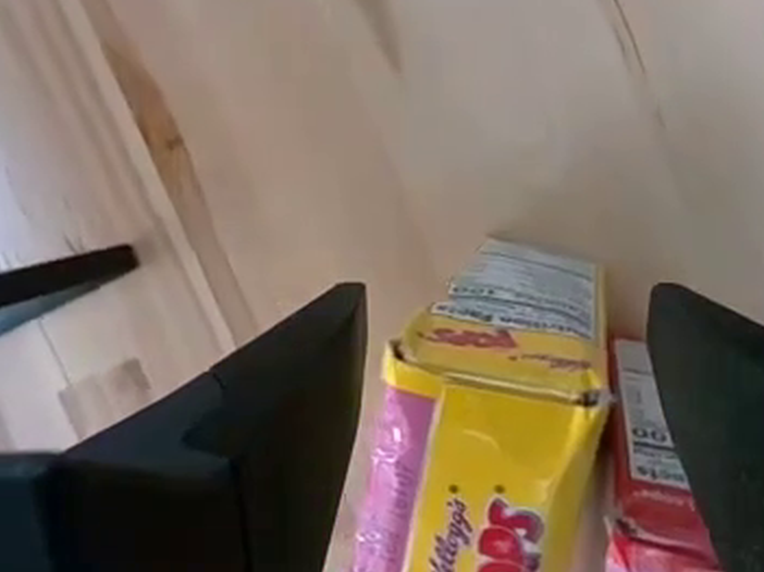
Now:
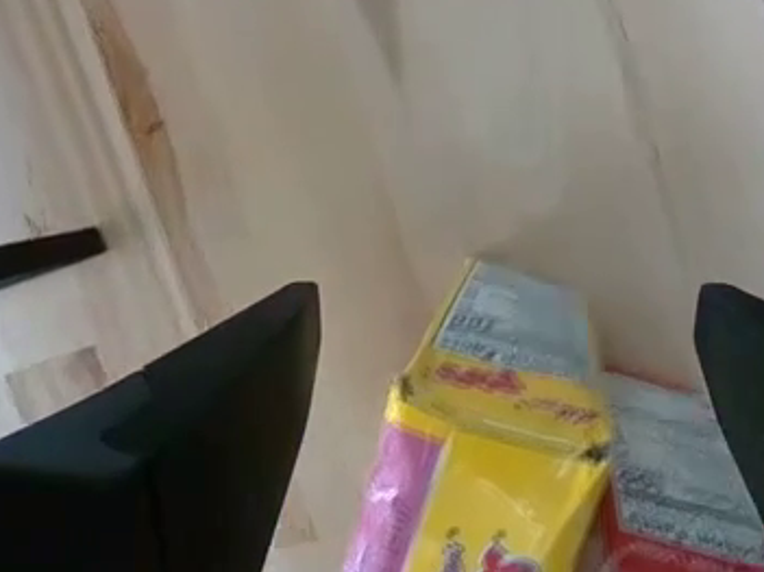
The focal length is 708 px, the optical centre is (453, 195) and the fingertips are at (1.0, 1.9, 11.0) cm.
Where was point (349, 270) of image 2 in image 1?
[372, 260]
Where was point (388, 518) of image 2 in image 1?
[392, 481]
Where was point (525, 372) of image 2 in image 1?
[520, 331]
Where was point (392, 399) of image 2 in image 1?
[386, 364]
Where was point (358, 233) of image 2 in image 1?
[374, 224]
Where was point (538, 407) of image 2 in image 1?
[529, 362]
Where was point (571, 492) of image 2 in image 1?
[566, 442]
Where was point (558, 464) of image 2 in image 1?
[550, 415]
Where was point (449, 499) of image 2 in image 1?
[446, 456]
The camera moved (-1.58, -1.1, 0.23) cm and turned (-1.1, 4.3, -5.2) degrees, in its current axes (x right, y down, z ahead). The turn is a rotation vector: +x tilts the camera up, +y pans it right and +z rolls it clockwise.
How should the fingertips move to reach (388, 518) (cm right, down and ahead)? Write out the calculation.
In image 1: (392, 481)
Lens distortion: small
Without the rotation = (392, 481) rotated by (1.1, -4.3, 5.2) degrees = (313, 459)
Shift in x = 313 − 388 = -75 px
Pixels from centre = 313 − 453 = -140 px
Depth = (focal length × move right − pixels from centre × move ahead) ÷ shift = (708 × (-1.58) − (-140) × 0.23) ÷ (-75) = (-1118.64 − (-32.2)) ÷ (-75) = -1086.44 ÷ (-75) = 14.5 cm
Right of the camera = (x − centre x) × depth ÷ focal length = (388 − 453) × 14.5 ÷ 708 = -1.3 cm
Down from the camera = (y − centre y) × depth ÷ focal length = (518 − 195) × 14.5 ÷ 708 = 6.6 cm
From the fingertips = (right, down, depth) − fingertips = (-1.3, 6.6, 14.5) − (1.0, 1.9, 11.0) = (-2.3, 4.7, 3.5) cm
Between the fingers? no
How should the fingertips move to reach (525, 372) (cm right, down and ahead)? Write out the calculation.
In image 1: (520, 331)
Lens distortion: small
Without the rotation = (520, 331) rotated by (1.1, -4.3, 5.2) degrees = (455, 320)
Shift in x = 455 − 525 = -70 px
Pixels from centre = 455 − 453 = 2 px
Depth = (focal length × move right − pixels from centre × move ahead) ÷ shift = (708 × (-1.58) − 2 × 0.23) ÷ (-70) = (-1118.64 − 0.46) ÷ (-70) = -1119.1 ÷ (-70) = 16.0 cm
Right of the camera = (x − centre x) × depth ÷ focal length = (525 − 453) × 16.0 ÷ 708 = 1.6 cm
Down from the camera = (y − centre y) × depth ÷ focal length = (372 − 195) × 16.0 ÷ 708 = 4.0 cm
From the fingertips = (right, down, depth) − fingertips = (1.6, 4.0, 16.0) − (1.0, 1.9, 11.0) = (0.6, 2.1, 5.0) cm
Between the fingers? no
